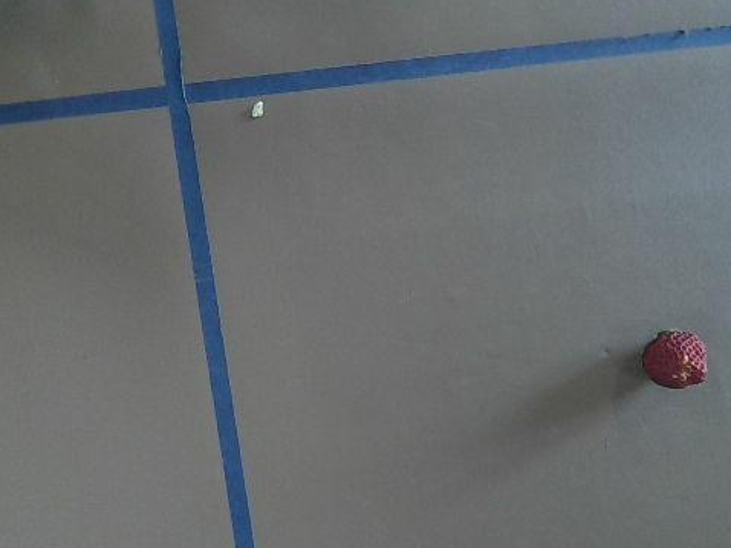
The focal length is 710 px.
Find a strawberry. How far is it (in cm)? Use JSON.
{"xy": [673, 360], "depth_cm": 35.7}
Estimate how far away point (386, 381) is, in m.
0.374
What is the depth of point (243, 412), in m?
0.369
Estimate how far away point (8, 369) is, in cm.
35.8
